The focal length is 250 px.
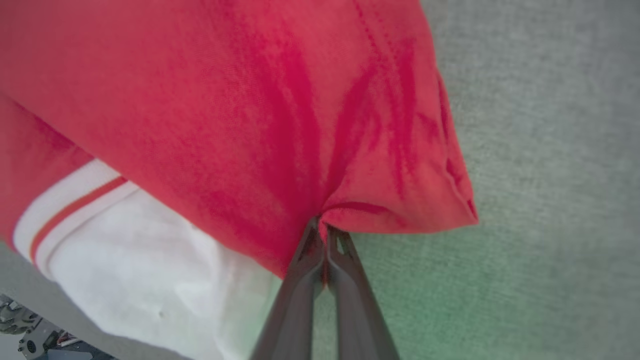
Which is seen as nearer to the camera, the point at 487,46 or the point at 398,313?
the point at 487,46

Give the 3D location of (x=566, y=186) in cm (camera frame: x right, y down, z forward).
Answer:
(8.9, 0.3, 8.6)

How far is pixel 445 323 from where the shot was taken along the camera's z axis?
0.343 ft

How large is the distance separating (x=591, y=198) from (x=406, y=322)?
0.085 meters

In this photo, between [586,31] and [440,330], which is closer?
[586,31]

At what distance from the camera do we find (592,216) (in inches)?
3.35

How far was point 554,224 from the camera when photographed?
88mm

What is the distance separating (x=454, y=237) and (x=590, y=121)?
0.203 feet

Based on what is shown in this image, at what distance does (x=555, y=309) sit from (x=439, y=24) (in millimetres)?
118

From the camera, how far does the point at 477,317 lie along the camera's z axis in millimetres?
101

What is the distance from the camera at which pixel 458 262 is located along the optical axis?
3.96 inches

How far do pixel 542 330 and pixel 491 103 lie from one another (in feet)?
0.301

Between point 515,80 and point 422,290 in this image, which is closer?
point 515,80

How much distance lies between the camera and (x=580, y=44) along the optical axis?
8.0 cm

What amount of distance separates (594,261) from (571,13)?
89 mm

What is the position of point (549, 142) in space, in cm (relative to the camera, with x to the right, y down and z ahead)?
(8.2, -1.3, 8.5)

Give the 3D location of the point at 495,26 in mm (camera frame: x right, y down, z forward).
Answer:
(62, -54, 85)

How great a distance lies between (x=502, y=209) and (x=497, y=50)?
0.058m

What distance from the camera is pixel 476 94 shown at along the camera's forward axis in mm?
89

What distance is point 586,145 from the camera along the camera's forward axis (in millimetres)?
83

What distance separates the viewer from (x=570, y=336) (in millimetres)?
91
